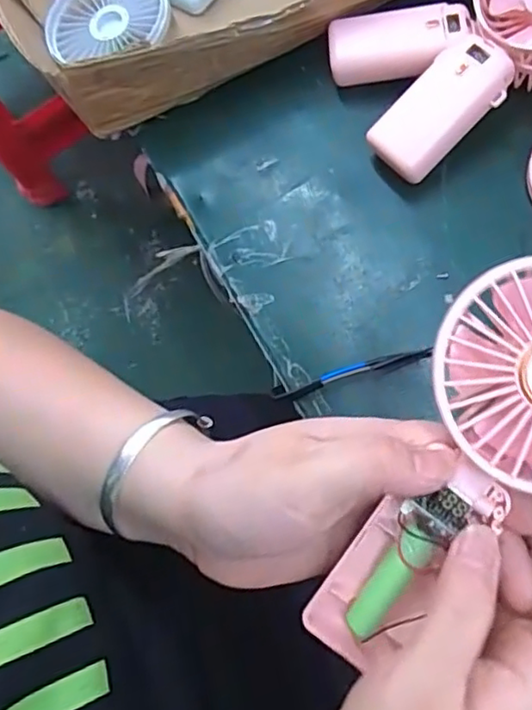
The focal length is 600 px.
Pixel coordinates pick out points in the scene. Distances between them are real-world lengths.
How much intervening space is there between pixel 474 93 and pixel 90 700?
0.335 m

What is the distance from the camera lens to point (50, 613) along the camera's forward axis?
25.3 centimetres

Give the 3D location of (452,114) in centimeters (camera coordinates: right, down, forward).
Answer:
(11.0, -14.2, 32.4)

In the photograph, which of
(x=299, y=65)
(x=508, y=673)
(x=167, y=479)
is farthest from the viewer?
(x=299, y=65)

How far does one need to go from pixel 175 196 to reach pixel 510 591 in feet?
0.938

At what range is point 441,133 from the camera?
32.8cm

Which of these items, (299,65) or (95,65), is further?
(299,65)

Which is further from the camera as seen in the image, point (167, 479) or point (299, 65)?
point (299, 65)

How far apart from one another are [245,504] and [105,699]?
8.6cm

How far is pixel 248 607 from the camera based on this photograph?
35.7cm

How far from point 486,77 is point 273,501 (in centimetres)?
26.0

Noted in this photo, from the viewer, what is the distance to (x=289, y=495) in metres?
0.236

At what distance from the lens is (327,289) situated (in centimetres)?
35.3

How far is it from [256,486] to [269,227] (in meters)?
0.183

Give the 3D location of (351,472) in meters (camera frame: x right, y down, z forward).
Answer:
(0.035, 0.042, 0.234)

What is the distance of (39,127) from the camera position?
3.492 feet

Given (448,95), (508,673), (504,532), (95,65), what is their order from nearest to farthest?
(508,673), (504,532), (448,95), (95,65)

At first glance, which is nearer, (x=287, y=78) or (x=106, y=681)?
(x=106, y=681)

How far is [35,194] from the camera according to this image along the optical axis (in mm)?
1236

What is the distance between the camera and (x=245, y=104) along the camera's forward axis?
0.412 metres

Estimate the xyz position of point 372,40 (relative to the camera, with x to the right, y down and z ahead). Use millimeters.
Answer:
(69, -206, 362)

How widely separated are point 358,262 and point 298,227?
44mm

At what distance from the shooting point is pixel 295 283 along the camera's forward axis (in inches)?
14.12
